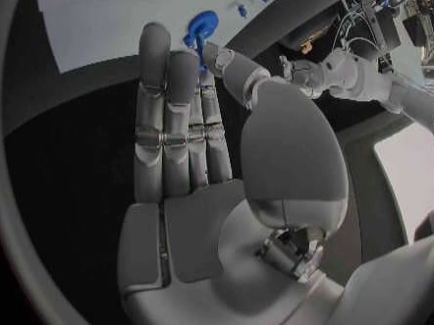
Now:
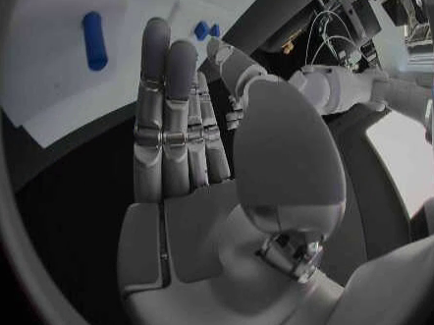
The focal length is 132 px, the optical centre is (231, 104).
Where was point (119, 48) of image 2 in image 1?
out of view
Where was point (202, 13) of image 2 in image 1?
out of view
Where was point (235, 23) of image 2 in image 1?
out of view
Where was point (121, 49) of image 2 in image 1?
out of view
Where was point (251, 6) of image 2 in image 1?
out of view
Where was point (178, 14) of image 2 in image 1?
out of view
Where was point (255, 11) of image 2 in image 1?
out of view
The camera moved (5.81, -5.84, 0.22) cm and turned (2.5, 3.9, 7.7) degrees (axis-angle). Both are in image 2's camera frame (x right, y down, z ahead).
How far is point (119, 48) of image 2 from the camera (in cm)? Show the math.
In image 1: out of view, so can't triangulate
Depth ≈ 11.7 cm
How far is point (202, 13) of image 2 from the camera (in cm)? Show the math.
In image 1: out of view, so can't triangulate
Depth ≈ 17.9 cm
